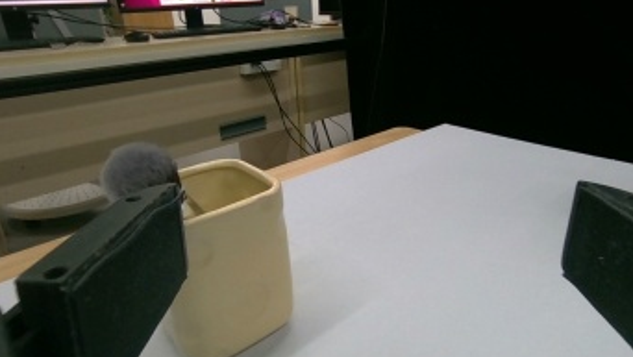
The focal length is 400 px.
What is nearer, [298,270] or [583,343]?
[583,343]

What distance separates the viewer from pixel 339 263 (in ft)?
1.183

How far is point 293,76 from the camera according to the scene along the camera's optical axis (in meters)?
1.734

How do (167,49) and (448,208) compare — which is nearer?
(448,208)

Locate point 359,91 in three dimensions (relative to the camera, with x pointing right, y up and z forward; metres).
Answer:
(0.175, 0.349, 1.602)

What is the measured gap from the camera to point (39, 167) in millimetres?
1267

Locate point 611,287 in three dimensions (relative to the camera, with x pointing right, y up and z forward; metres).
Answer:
(0.059, -0.022, 0.077)

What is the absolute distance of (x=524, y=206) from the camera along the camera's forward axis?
17.09 inches

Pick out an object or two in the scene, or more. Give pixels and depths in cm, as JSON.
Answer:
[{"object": "cup", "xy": [232, 259], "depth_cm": 24.1}, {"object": "wooden desk", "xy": [124, 91], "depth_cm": 134.6}]

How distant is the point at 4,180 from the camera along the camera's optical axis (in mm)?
1217

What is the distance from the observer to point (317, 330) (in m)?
0.288

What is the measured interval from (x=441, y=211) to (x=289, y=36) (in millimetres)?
1255

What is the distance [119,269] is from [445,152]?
582 millimetres

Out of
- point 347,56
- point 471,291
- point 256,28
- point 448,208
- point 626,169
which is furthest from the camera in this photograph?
point 256,28

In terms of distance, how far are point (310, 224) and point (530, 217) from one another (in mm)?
231

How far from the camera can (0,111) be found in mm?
1163

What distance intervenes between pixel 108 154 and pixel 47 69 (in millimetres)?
319

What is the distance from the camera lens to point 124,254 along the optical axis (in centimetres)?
7.0
